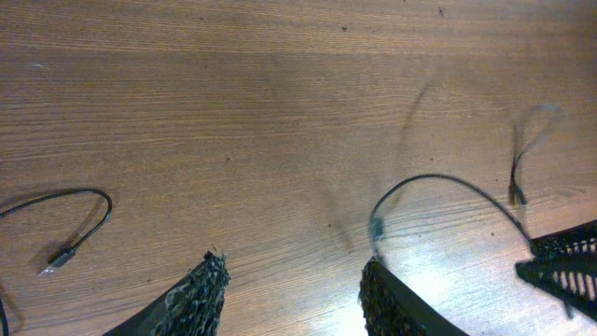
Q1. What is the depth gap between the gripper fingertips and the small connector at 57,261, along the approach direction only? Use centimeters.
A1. About 14.5 cm along the axis.

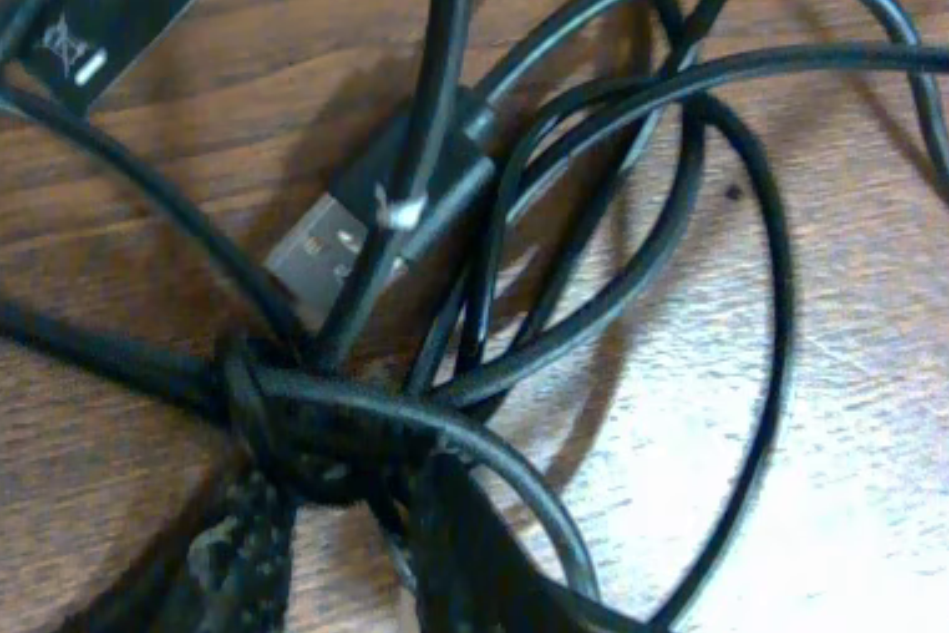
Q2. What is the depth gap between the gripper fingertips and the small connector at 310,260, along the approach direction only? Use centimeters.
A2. About 2.2 cm along the axis.

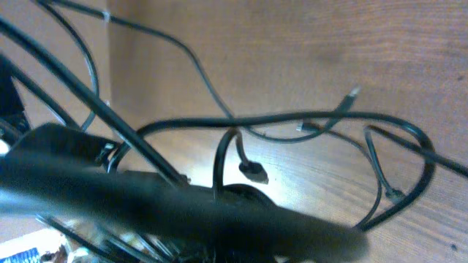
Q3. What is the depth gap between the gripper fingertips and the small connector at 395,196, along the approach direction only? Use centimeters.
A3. About 12.5 cm along the axis.

